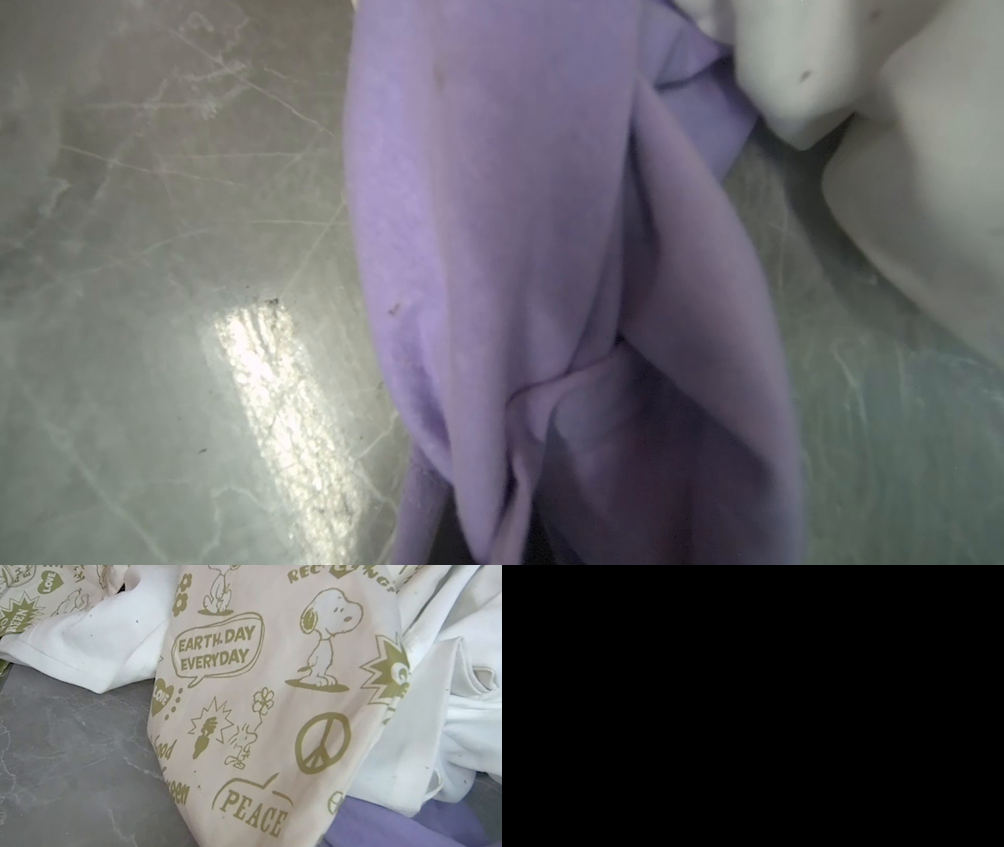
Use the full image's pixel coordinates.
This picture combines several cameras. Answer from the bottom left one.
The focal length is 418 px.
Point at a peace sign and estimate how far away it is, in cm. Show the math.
Pixel: (321, 744)
Edge pixels: (295, 757), (349, 725)
Span in the image = √((349 − 295)² + (757 − 725)²) = 63 px
True span ≈ 2.8 cm
Depth = focal length × true span / span in the image = 418 × 2.8 / 63 = 18.6 cm
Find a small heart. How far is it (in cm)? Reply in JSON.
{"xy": [46, 583], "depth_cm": 44.5}
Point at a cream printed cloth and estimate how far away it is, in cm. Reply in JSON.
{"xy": [245, 579], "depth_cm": 26.3}
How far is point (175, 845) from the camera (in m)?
0.288
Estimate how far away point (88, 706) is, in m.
0.365
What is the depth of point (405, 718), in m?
0.222
